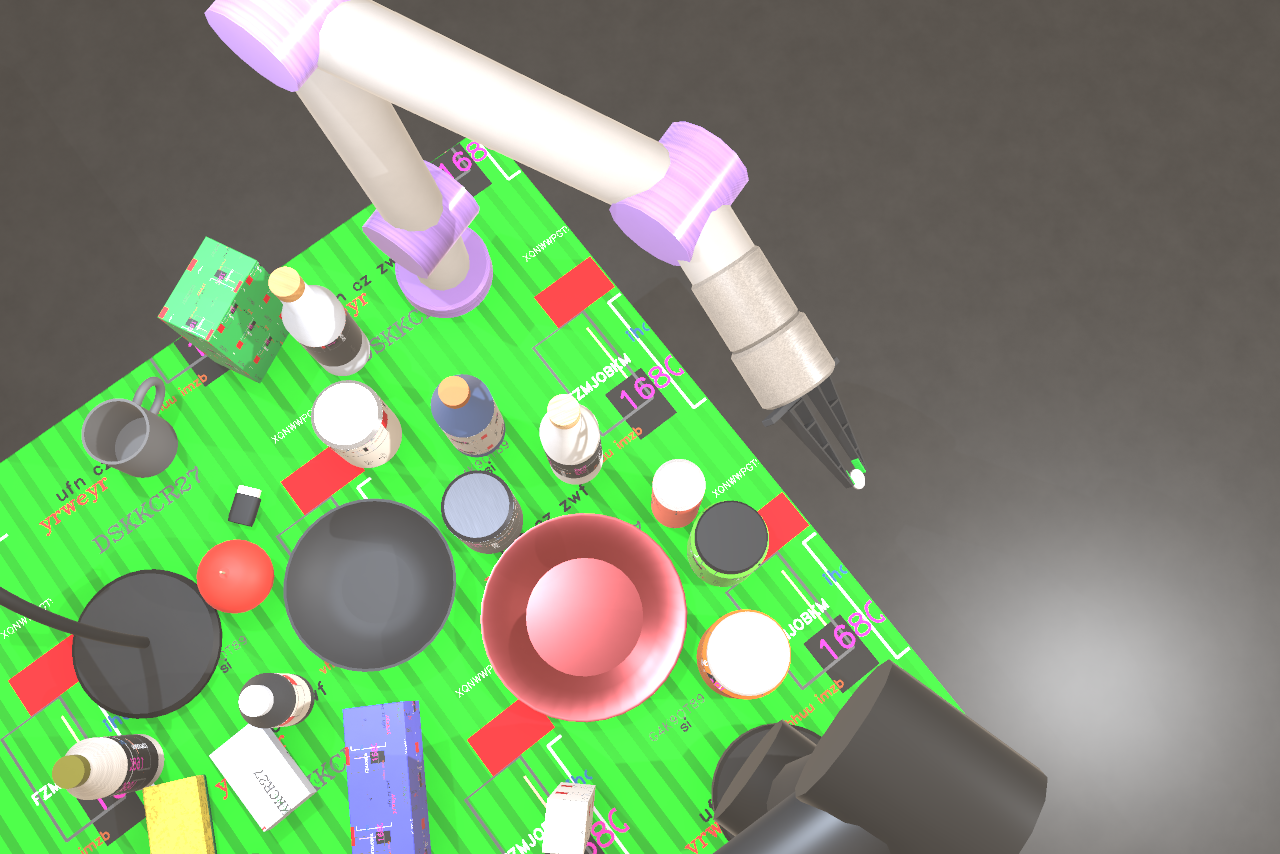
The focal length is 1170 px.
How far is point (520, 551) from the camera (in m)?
1.268
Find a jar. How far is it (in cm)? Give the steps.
Position in the image: (727, 543)
Opposite edges: (695, 573), (757, 512)
Size in pixels = √((757 - 695)² + (573 - 512)²) = 87 px
Actual size ≈ 9.2 cm
Distance from the camera = focal length × actual size / size in pixels = 1170 × 9.2 / 87 = 123.7 cm
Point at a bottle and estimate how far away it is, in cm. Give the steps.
Position in the image: (276, 700)
Opposite edges: (276, 673), (276, 727)
Size in pixels = 727 - 673 = 54 px
Actual size ≈ 5.3 cm
Distance from the camera = focal length × actual size / size in pixels = 1170 × 5.3 / 54 = 114.8 cm
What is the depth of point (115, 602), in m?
1.253
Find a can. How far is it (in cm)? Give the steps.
Position in the image: (677, 493)
Opposite edges: (652, 485), (701, 501)
Size in pixels = √((701 - 652)² + (501 - 485)²) = 52 px
Actual size ≈ 5.2 cm
Distance from the camera = focal length × actual size / size in pixels = 1170 × 5.2 / 52 = 117.0 cm
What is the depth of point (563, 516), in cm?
127.3
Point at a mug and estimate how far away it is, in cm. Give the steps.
Position in the image: (126, 433)
Opposite edges: (115, 399), (155, 474)
Size in pixels = √((155 - 115)² + (474 - 399)²) = 85 px
Actual size ≈ 9.2 cm
Distance from the camera = focal length × actual size / size in pixels = 1170 × 9.2 / 85 = 126.6 cm
